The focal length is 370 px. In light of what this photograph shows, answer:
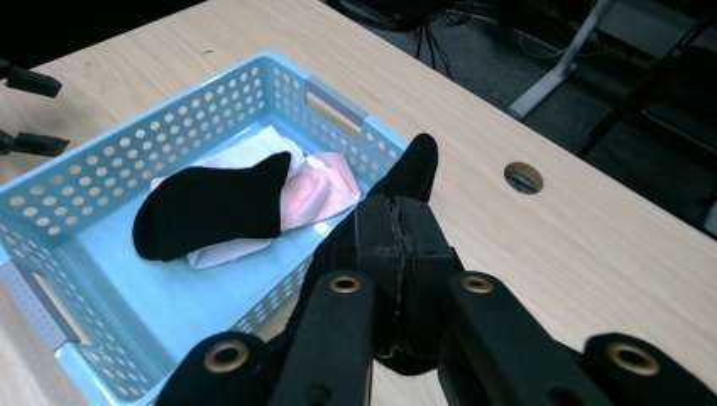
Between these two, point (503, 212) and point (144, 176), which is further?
point (503, 212)

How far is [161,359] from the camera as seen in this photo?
0.301 meters

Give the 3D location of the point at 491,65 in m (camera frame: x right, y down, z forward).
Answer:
(0.584, -0.602, 1.604)

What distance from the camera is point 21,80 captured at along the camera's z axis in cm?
37.9

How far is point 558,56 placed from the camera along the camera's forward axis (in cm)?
167.7

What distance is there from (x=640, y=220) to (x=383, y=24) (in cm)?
155.6

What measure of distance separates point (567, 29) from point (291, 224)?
6.320ft

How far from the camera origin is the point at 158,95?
46.4cm

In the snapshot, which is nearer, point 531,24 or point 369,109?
point 369,109

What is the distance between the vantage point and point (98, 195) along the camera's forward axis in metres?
0.342

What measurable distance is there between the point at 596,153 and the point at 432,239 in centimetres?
155.6

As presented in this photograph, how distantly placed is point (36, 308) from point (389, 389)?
0.852ft

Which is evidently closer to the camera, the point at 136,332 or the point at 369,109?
the point at 136,332

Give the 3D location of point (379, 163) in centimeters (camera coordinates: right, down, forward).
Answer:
(2.2, -4.0, 37.5)

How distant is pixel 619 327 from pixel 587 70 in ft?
5.459

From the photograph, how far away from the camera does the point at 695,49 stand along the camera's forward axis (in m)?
0.890

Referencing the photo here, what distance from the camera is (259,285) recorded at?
1.119ft

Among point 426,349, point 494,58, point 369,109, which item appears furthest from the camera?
point 494,58

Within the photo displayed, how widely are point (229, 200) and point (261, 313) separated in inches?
4.35

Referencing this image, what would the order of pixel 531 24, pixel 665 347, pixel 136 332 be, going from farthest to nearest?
pixel 531 24
pixel 665 347
pixel 136 332

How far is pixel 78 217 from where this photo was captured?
13.34 inches

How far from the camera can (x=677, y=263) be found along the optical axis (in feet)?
1.309

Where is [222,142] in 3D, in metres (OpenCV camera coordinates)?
(-0.157, -0.069, 0.424)
